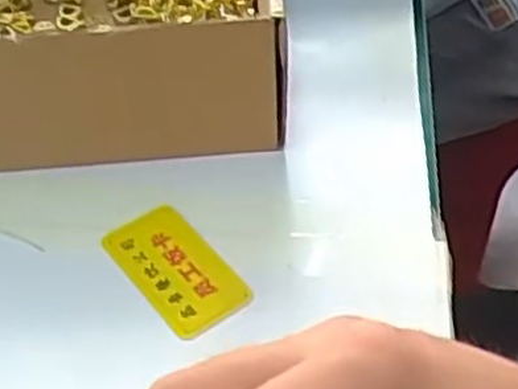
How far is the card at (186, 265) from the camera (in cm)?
36.0
